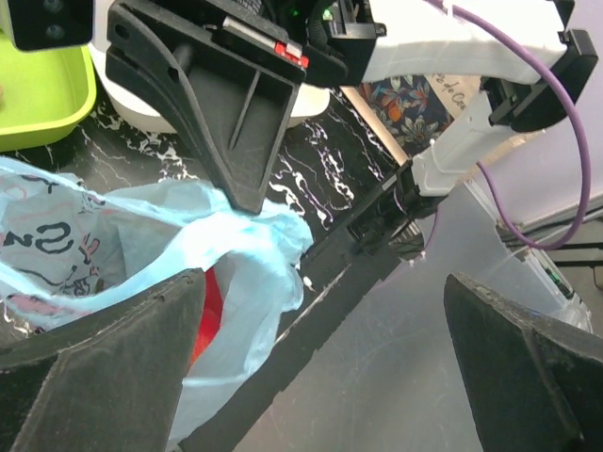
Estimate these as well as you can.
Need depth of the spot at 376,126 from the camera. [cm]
82.3 centimeters.
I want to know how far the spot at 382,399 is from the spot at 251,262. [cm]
52.2 centimeters.
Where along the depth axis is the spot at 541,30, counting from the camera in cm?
33.5 centimeters.
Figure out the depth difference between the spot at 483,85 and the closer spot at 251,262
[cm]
26.3 centimeters.
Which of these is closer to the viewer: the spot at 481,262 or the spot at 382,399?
The spot at 382,399.
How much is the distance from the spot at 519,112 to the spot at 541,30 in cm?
8.9 centimeters.
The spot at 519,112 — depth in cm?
40.6 centimeters.
